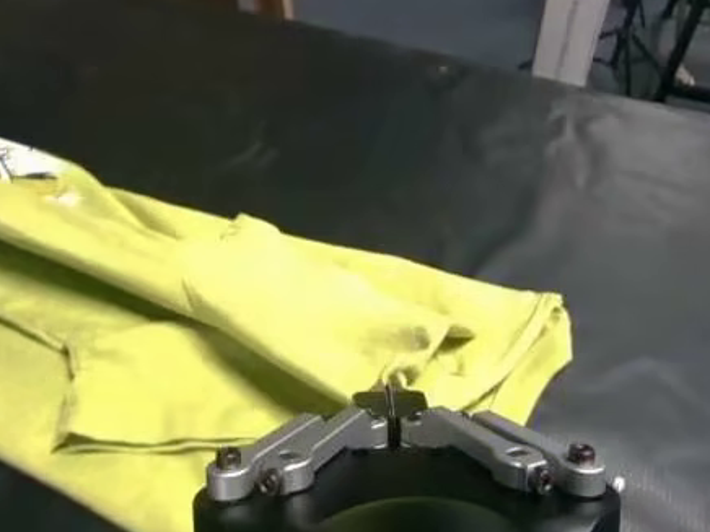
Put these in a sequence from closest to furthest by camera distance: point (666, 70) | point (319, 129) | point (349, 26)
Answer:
point (319, 129)
point (666, 70)
point (349, 26)

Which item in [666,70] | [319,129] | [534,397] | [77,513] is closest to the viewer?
[77,513]

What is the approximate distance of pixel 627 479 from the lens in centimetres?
24.8

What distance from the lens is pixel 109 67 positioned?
0.535 meters

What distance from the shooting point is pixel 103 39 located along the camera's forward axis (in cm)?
58.0

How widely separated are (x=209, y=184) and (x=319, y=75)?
0.617 feet

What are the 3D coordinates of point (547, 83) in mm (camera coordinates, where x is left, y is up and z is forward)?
(-186, 175, 512)

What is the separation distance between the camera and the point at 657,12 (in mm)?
2719

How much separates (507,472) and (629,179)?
334mm

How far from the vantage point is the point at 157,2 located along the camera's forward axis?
2.139 feet

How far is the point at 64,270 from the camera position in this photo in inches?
12.95

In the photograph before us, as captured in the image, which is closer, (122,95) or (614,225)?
(614,225)

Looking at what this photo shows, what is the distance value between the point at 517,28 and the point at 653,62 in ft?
2.305

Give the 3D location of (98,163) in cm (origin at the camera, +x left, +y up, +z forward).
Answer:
(20.2, 8.1, 42.2)

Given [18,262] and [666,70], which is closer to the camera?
[18,262]

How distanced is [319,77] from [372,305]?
0.308 metres

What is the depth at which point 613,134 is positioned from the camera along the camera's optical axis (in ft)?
1.480

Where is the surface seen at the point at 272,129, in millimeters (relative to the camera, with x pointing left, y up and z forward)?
(70, 116, 457)

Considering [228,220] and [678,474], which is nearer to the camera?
[678,474]

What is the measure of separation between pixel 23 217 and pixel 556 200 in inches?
13.79

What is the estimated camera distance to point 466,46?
8.076ft

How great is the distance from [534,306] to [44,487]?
26.5 cm

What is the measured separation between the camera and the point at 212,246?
325 mm
